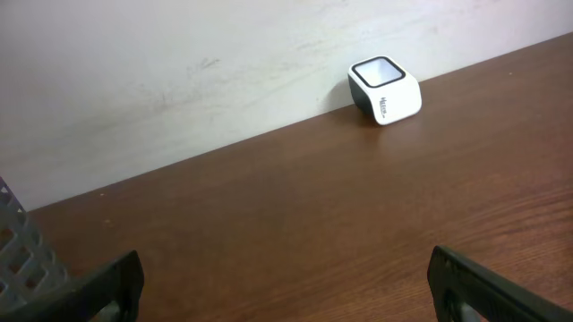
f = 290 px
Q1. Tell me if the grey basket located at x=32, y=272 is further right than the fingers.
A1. no

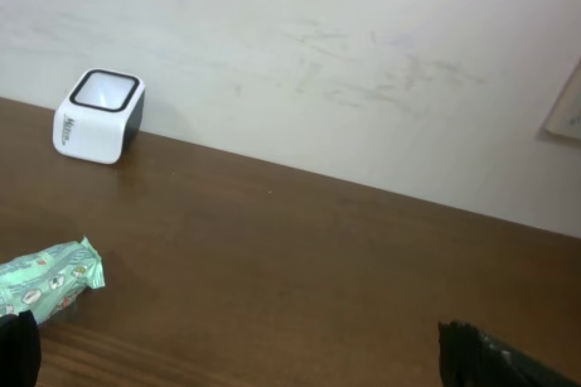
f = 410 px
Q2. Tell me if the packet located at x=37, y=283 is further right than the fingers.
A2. no

